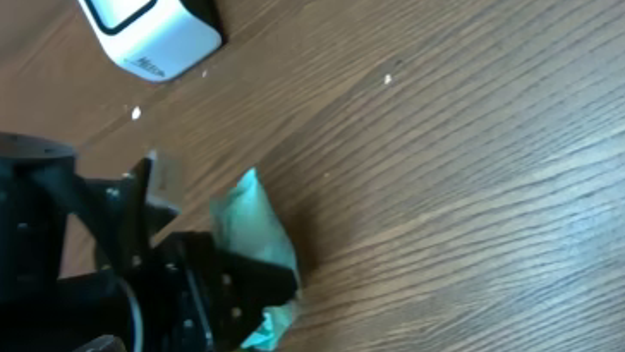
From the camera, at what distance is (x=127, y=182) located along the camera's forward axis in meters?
0.339

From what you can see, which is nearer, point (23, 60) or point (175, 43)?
point (175, 43)

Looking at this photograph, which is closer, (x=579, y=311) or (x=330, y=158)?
(x=579, y=311)

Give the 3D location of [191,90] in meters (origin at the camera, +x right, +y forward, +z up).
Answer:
(-0.108, 0.531, 0.079)

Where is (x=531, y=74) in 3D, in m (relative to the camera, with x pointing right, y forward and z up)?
(0.147, 0.355, 0.068)

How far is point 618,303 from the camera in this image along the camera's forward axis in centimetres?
31.2

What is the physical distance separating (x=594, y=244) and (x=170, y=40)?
14.64 inches

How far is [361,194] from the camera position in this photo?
1.376 ft

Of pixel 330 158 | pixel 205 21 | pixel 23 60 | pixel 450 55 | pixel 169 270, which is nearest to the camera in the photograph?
pixel 169 270

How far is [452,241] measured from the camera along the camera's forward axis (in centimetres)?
37.6

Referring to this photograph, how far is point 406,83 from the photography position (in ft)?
1.338

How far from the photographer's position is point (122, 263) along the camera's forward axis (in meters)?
0.307

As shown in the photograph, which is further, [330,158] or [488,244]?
[330,158]

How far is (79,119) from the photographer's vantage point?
616 mm

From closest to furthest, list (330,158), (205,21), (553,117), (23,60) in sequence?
(553,117), (330,158), (205,21), (23,60)

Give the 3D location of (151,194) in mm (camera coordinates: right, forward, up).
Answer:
(-93, 346, -11)

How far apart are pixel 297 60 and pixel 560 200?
0.240 meters

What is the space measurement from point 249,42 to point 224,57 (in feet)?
0.099

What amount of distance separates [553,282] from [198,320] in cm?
21.3

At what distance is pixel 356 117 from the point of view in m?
0.429

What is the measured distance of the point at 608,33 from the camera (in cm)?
33.0

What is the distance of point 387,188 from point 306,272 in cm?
9.4

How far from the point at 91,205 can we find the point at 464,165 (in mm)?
229
